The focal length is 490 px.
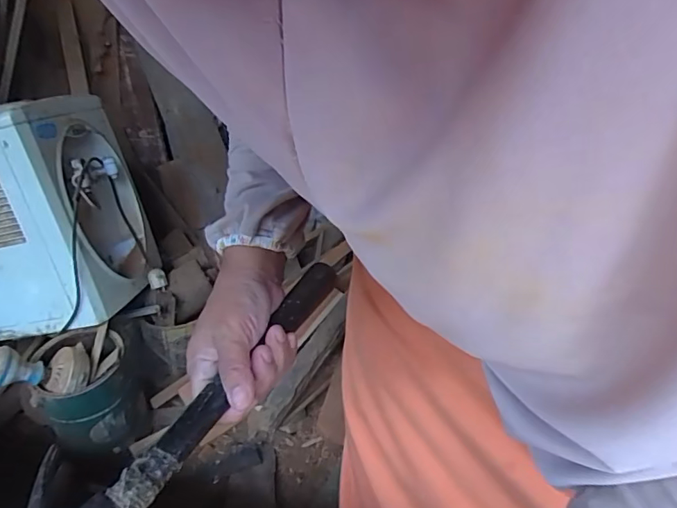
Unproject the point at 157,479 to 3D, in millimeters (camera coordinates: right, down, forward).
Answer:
(-106, 132, 279)

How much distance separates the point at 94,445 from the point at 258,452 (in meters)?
0.314

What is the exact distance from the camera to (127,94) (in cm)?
137.8

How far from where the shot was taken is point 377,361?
53.4 cm

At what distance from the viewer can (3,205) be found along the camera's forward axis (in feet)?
2.671

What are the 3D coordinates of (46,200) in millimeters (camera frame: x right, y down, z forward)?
(-502, -91, 804)

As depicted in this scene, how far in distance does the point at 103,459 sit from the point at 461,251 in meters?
1.005

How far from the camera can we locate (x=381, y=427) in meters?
0.556

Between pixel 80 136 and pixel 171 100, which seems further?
pixel 171 100

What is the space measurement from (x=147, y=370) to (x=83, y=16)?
0.974 metres

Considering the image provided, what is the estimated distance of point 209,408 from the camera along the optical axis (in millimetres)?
313

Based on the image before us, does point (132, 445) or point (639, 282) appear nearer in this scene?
point (639, 282)

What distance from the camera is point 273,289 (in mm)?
377

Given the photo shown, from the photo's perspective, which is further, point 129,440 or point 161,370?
point 161,370

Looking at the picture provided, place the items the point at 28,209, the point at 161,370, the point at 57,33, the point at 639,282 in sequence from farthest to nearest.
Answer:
the point at 57,33
the point at 161,370
the point at 28,209
the point at 639,282

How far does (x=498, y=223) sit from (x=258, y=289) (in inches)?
10.01

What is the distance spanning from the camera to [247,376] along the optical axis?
1.046ft

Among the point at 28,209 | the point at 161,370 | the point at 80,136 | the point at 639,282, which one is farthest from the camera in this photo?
the point at 161,370

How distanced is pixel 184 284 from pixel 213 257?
12.8cm

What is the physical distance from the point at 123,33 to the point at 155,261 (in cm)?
66.0

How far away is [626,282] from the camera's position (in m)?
0.129

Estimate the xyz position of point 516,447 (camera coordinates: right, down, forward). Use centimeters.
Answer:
(16.8, 18.5, 48.8)

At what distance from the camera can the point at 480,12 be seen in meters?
0.108
